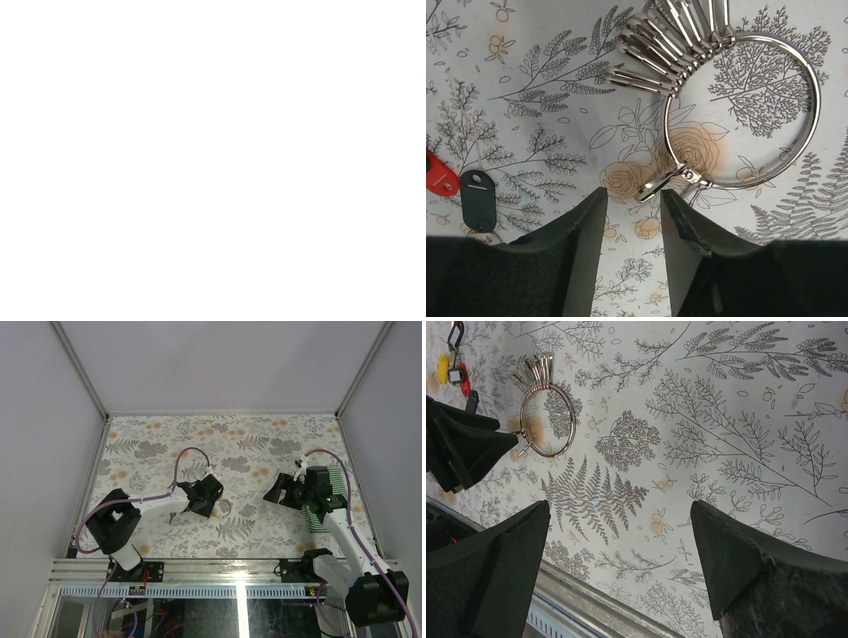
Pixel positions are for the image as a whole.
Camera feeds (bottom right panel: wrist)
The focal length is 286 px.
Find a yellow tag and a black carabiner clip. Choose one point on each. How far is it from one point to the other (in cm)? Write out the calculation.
Yellow tag: at (442, 368), depth ≈ 43.9 cm
Black carabiner clip: at (456, 332), depth ≈ 39.9 cm
Difference in the image plane ≈ 5.8 cm
Depth difference = 43.9 − 39.9 = 4.0 cm
Straight-line distance = √(difference in the image plane² + depth difference²) = √(5.8² + 4.0²) = 7.0 cm
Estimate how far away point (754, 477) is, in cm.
21.2
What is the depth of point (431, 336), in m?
0.45
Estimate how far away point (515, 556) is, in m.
0.10
